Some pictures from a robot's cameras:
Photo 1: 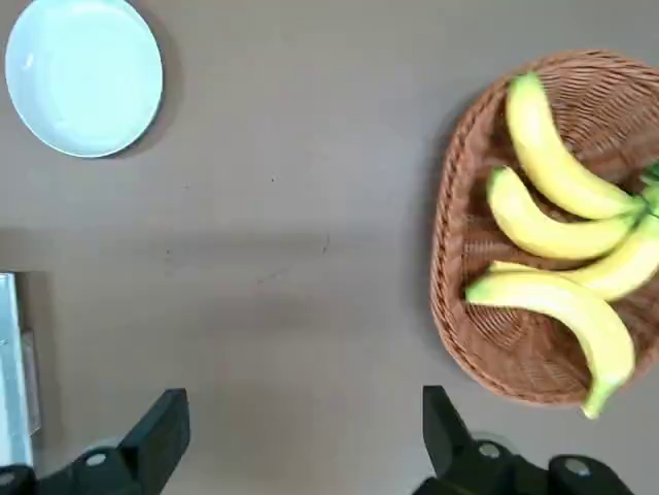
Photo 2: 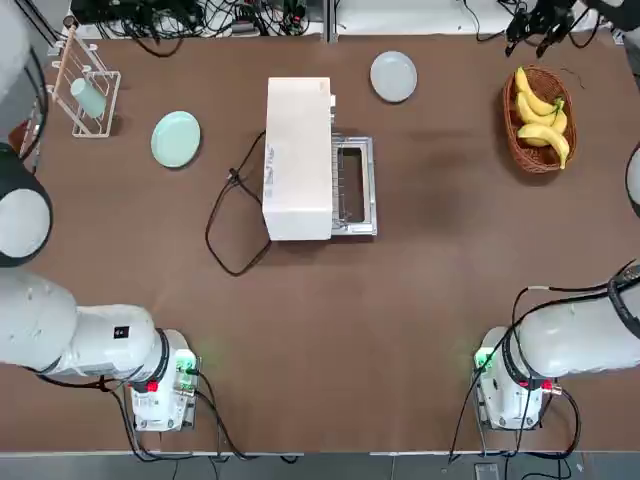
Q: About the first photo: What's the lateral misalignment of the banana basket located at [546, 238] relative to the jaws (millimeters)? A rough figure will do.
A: 223 millimetres right.
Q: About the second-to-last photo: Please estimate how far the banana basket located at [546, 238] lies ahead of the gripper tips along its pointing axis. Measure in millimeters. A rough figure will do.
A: That'd be 246 millimetres.
